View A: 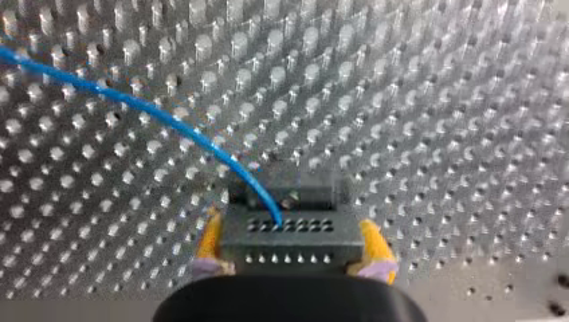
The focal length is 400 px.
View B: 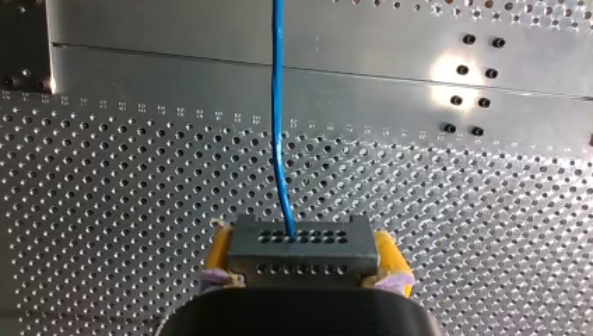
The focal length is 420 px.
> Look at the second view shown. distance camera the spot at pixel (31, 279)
Roughly 19.8 in.
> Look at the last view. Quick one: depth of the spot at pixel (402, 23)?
Roughly 16.4 in.
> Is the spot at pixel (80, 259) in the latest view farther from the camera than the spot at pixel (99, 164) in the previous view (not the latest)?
Yes.
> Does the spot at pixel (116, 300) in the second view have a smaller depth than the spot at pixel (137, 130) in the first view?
No.
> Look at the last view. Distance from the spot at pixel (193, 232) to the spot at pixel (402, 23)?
Roughly 12.5 in.
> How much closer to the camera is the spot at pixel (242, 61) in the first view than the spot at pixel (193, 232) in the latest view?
10.0 in.
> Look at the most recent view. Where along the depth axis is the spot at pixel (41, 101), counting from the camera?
Roughly 17.3 in.
